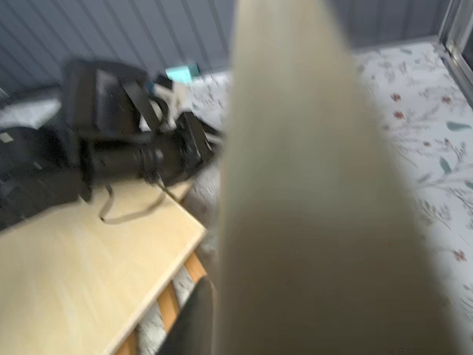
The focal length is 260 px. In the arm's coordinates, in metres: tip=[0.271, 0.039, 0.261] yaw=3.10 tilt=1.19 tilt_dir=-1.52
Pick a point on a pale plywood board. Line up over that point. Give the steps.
Pale plywood board: at (57, 287)
Where the gripper would land: (304, 354)
Error right in the image: about -0.298 m
Error up in the image: about 0.061 m
Image right, in the arm's axes = (cos(yaw), sin(yaw)) = (cos(3.10), sin(3.10)) = (-0.999, 0.042)
Image up, in the arm's axes = (-sin(yaw), cos(yaw)) = (-0.042, -0.999)
Move = error right * image right + error up * image up = -0.298 * (-0.999, 0.042) + 0.061 * (-0.042, -0.999) = (0.295, -0.073) m
New position = tip + move = (0.271, 0.039) + (0.295, -0.073) = (0.566, -0.034) m
Length of the move = sqrt(0.295^2 + (-0.073)^2) = 0.304 m
Lined up before the move (within 0.02 m)? 0.304 >= 0.02, so no
